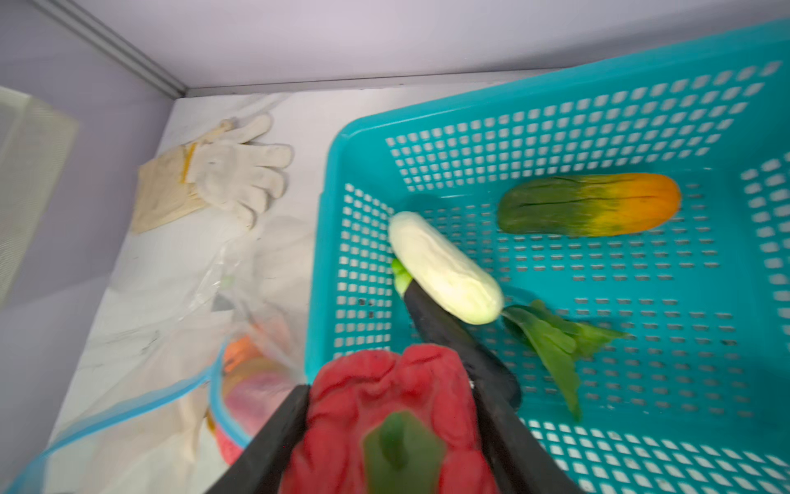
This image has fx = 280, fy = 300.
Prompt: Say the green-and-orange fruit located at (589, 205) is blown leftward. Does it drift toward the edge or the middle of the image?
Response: the middle

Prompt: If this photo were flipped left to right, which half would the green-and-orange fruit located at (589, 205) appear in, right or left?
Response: left

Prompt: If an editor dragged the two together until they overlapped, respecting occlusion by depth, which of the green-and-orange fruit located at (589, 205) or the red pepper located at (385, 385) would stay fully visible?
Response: the red pepper

